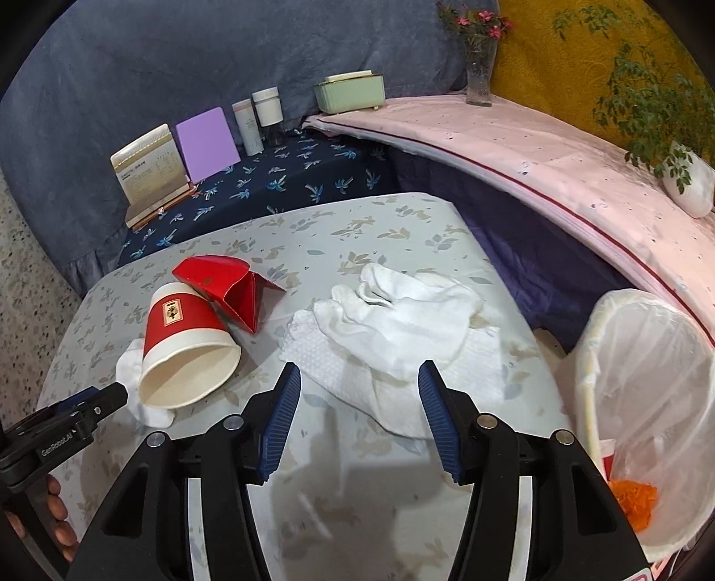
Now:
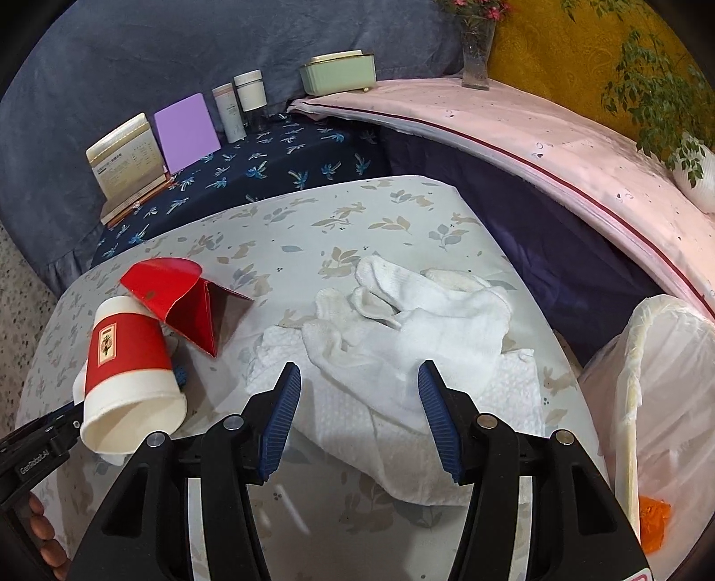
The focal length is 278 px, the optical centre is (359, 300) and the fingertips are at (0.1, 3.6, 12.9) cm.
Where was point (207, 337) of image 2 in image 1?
[249, 318]
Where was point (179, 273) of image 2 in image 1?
[232, 265]
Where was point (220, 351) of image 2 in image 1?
[258, 329]
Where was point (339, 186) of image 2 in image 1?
[353, 202]
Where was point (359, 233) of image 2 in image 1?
[370, 241]
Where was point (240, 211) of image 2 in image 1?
[268, 220]
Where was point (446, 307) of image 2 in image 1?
[426, 296]
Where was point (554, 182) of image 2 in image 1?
[536, 196]
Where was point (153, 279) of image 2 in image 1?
[209, 269]
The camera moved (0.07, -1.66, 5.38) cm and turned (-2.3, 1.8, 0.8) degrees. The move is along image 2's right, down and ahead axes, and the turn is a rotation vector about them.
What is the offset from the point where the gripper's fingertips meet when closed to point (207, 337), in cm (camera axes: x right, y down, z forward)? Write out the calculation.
Same point in image 1: (249, 318)
Lens distortion: too large to triangulate
Estimated depth: about 15.2 cm
Right of the camera: about -9.4 cm
Down from the camera: about 2.2 cm
Offset = (right, down, depth) - fingertips = (-9.4, 2.2, 15.2) - (0.1, 3.6, 12.9) = (-9.5, -1.4, 2.3) cm
If I closed now, would that point be between the fingertips? no
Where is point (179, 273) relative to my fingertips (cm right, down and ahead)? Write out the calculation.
Same point in image 1: (232, 265)
Lens distortion: too large to triangulate
Estimated depth: about 13.8 cm
Right of the camera: about -10.6 cm
Down from the camera: about -1.6 cm
Offset = (right, down, depth) - fingertips = (-10.6, -1.6, 13.8) - (0.1, 3.6, 12.9) = (-10.7, -5.2, 0.9) cm
If I closed now, would that point be between the fingertips? no
